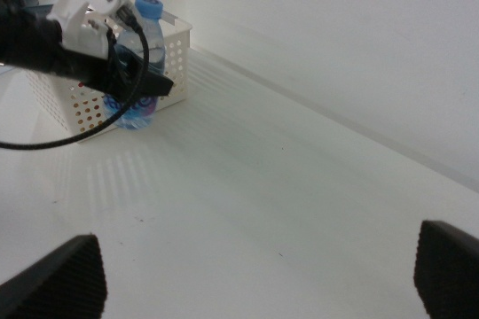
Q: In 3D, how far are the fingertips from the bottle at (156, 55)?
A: I estimate 39.2 cm.
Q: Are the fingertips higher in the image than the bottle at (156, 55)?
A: No.
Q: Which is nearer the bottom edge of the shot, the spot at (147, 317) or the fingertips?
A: The spot at (147, 317) is closer to the bottom edge than the fingertips.
